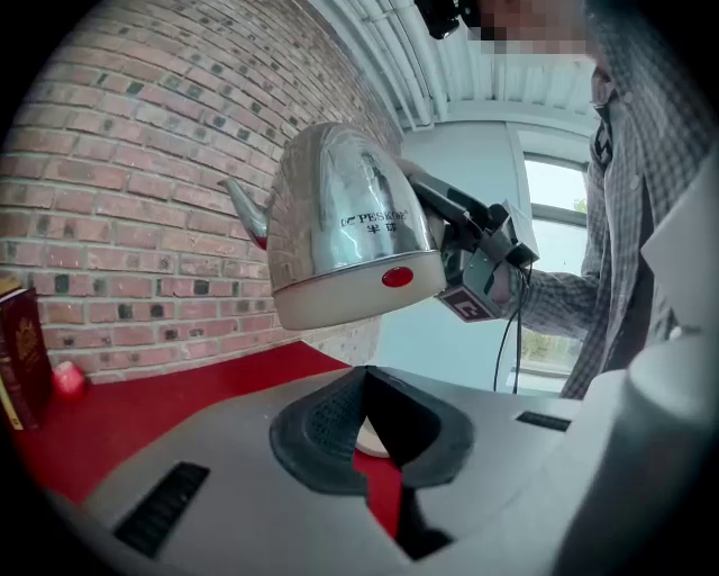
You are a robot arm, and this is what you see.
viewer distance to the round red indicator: 3.8 inches
